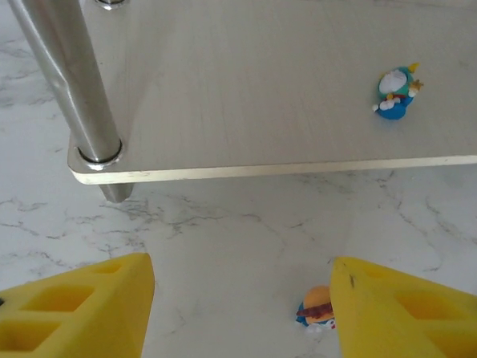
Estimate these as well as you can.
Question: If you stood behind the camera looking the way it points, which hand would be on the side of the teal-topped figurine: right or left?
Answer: right

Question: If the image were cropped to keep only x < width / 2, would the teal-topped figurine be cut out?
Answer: yes

